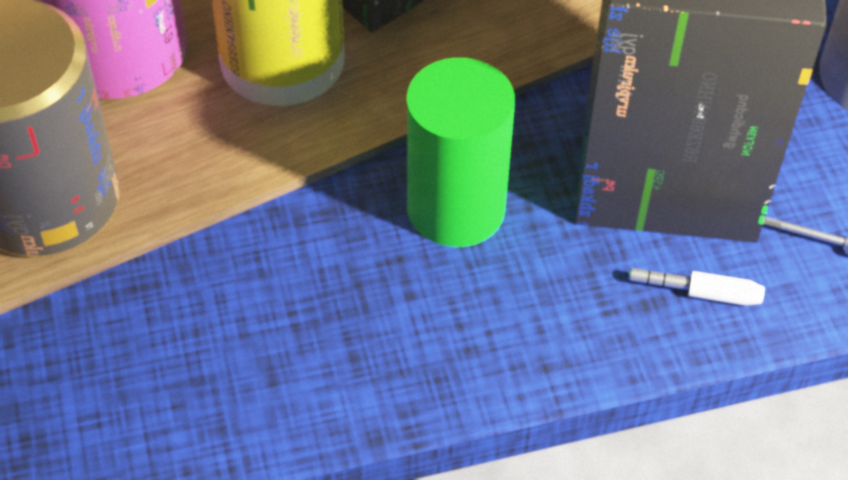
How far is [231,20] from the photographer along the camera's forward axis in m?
0.772

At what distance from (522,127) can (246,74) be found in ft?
0.483

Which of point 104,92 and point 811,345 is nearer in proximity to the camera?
point 811,345

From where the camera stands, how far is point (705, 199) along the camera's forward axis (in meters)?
0.749

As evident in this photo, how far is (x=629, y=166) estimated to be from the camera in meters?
0.736

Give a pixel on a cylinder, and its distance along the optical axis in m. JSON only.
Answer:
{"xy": [458, 151], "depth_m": 0.709}

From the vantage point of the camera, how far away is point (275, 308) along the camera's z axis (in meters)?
0.748

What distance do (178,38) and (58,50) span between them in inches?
5.14

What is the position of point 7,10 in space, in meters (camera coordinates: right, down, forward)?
(-0.189, -0.104, 0.702)

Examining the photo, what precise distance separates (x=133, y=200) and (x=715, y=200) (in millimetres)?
289

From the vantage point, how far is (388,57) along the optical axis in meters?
0.835

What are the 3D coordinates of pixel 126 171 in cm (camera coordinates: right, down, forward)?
(-15.2, -3.5, 78.8)

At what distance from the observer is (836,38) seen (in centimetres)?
80.9

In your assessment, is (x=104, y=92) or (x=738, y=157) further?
(x=104, y=92)

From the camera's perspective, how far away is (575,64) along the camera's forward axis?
32.90 inches

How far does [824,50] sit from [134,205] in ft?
1.233

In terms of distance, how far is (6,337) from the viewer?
737mm
